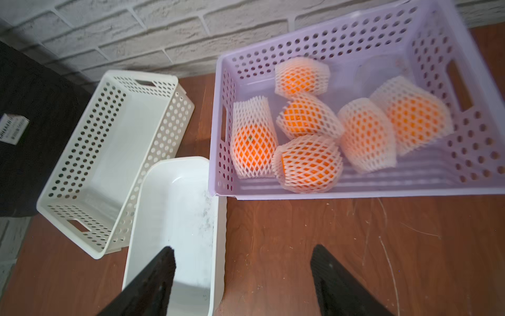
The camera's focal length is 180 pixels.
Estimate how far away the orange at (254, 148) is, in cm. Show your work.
Actual size ≈ 6.8 cm
Opposite edges: (253, 126), (255, 170)
Apparent size = sqrt((255 - 253)^2 + (170 - 126)^2) = 44 px
Distance = focal length * actual size / apparent size = 180 * 6.8 / 44 = 27.8 cm
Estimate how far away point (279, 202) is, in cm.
30.7
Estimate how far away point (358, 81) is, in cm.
31.2
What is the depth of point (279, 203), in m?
0.306
